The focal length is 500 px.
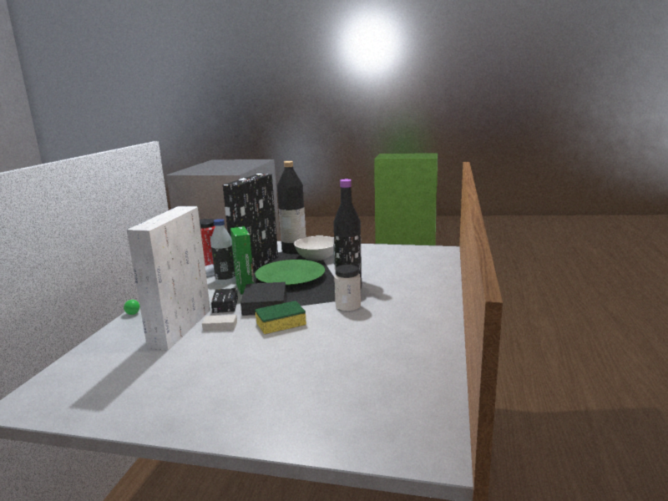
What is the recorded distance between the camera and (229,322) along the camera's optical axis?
1.193 m

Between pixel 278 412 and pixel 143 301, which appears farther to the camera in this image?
pixel 143 301

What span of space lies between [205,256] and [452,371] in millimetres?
917

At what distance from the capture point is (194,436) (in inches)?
32.89

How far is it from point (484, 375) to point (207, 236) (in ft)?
3.729

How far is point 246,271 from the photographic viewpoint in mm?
1387

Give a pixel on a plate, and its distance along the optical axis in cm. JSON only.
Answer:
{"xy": [290, 271], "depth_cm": 155.0}

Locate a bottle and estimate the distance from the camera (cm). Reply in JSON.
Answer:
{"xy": [290, 209], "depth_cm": 167.7}

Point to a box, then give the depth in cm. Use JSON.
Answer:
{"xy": [262, 296], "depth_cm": 128.9}

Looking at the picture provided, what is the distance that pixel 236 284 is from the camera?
146.7 cm

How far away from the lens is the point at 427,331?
1.154m

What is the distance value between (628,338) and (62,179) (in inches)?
101.26

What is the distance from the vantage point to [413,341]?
1.112 m

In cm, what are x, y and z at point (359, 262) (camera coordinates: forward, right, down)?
(141.1, 7.2, 3.4)

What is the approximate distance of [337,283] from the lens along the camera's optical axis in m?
1.254

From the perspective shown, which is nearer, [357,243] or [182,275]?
[182,275]

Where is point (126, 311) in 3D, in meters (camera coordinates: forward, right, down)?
(1.286, -0.534, 0.158)

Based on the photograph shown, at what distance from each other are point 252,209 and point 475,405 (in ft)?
3.296

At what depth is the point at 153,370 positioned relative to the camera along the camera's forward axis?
3.409ft

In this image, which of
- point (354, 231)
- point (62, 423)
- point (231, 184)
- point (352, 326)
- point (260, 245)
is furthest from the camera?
point (260, 245)
